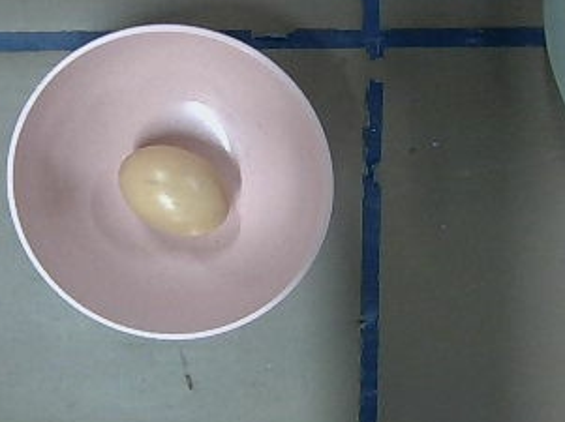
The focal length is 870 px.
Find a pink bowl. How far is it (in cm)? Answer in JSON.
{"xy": [188, 87], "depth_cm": 44.5}
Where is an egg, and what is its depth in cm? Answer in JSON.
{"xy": [171, 190], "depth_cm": 42.8}
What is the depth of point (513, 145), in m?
0.462
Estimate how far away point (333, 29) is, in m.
0.448
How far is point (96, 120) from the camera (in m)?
0.444
